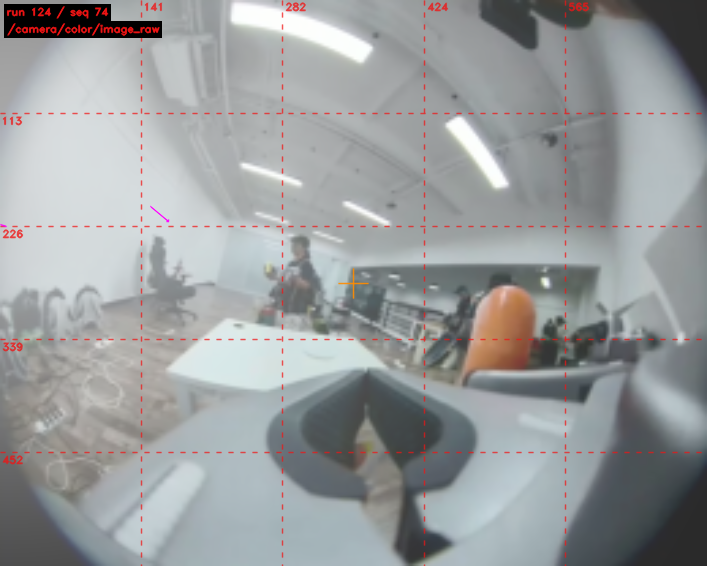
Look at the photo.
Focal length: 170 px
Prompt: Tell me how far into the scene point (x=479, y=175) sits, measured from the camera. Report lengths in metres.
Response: 2.2 meters

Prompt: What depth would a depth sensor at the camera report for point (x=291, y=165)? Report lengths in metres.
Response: 3.3 meters

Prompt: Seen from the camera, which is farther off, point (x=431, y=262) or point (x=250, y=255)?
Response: Point (x=250, y=255)

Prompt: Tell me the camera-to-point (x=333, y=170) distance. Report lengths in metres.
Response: 3.3 meters

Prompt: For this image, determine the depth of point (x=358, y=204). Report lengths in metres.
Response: 3.3 meters

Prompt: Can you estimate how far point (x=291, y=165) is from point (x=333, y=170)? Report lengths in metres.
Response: 1.0 meters

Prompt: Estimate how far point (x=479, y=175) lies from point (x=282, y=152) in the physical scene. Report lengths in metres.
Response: 3.7 meters

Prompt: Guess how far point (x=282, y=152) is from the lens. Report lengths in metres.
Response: 2.9 meters

